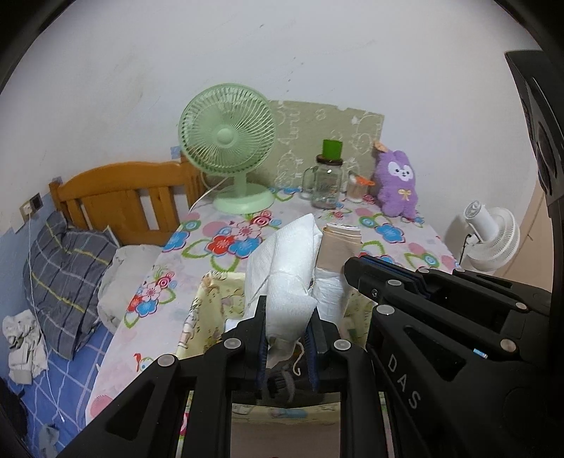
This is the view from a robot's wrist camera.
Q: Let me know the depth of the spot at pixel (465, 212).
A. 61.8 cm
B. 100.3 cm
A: A.
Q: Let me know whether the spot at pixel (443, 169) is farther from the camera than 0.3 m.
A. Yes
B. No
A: A.
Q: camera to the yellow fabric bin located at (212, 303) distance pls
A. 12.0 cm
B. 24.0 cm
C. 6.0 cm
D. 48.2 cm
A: B.
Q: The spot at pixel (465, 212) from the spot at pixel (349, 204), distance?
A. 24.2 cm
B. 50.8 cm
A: B.
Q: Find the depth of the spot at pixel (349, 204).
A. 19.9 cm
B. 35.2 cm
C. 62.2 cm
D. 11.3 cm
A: C.
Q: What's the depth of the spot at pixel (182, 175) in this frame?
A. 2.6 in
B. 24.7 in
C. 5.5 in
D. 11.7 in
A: B.
